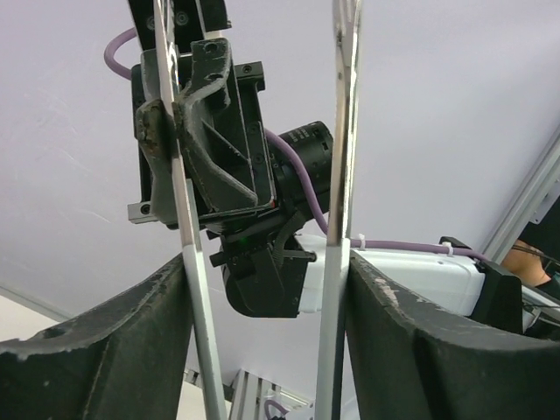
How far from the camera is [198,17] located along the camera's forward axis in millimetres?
231

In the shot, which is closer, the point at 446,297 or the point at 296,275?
the point at 296,275

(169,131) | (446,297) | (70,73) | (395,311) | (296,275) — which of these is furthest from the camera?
(70,73)

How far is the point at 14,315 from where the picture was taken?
58.9cm

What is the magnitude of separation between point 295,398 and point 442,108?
1.996ft

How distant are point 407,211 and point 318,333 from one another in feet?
0.944

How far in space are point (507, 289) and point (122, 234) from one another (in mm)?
603

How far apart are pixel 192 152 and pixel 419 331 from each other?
0.304ft

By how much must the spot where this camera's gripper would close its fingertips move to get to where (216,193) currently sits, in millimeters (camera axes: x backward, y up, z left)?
(-12, 26, 23)

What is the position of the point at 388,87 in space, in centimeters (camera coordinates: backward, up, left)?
(-64.2, 20.7, -18.4)

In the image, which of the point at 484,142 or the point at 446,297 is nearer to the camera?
the point at 446,297

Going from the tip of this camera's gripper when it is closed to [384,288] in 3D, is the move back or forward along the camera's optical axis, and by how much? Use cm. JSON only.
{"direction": "back", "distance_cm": 4.6}

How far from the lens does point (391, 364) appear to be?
0.273ft

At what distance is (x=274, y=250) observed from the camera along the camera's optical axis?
297 mm

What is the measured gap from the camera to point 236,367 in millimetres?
743

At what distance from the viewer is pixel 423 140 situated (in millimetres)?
662

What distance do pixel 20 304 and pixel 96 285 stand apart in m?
0.131

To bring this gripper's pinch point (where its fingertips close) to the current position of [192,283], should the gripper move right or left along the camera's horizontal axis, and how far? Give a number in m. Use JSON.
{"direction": "left", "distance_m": 0.025}

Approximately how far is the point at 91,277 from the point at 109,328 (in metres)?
0.714

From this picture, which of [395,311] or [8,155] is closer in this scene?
[395,311]

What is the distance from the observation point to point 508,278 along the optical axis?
350 millimetres

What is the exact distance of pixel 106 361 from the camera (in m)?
0.064

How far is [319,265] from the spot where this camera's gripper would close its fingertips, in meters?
0.169

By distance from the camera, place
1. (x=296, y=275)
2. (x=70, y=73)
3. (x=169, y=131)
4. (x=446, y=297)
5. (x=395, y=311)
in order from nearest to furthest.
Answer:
(x=395, y=311)
(x=169, y=131)
(x=296, y=275)
(x=446, y=297)
(x=70, y=73)

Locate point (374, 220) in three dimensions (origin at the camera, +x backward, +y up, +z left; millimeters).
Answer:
(-688, -18, -171)

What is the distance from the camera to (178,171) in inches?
5.26

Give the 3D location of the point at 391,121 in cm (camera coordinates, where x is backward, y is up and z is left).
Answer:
(-65.4, 15.3, -19.1)
